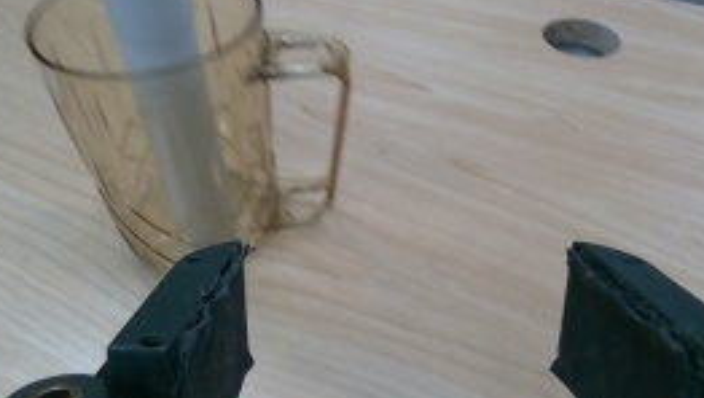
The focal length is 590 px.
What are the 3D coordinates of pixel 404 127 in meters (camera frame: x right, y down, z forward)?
(0.028, -0.038, 0.318)

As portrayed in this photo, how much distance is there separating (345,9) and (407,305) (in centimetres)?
25.0

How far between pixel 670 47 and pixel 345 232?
0.262 metres

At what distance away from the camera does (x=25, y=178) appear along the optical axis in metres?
0.292

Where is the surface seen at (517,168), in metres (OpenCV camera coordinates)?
(0.083, -0.015, 0.295)

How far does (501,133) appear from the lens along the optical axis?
31.5cm

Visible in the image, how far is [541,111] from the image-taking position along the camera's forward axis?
0.328 m

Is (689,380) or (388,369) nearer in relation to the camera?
(689,380)

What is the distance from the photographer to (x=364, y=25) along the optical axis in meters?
0.399

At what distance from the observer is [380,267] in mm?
249

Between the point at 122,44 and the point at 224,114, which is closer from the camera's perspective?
the point at 122,44

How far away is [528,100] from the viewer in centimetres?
33.7

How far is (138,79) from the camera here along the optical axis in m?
0.177

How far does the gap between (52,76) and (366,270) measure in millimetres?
136

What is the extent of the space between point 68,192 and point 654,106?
1.035 feet

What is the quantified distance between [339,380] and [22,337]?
12.7 cm

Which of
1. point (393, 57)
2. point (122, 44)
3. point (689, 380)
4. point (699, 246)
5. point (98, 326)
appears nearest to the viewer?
point (689, 380)

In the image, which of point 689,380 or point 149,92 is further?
point 149,92

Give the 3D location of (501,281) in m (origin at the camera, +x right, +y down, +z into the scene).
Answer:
(0.063, 0.035, 0.243)

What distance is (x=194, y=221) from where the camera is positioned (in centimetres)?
22.6

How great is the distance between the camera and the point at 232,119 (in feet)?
0.678

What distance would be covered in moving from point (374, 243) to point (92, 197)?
13.8cm

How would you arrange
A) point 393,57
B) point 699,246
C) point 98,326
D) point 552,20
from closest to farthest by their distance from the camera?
1. point 98,326
2. point 699,246
3. point 393,57
4. point 552,20
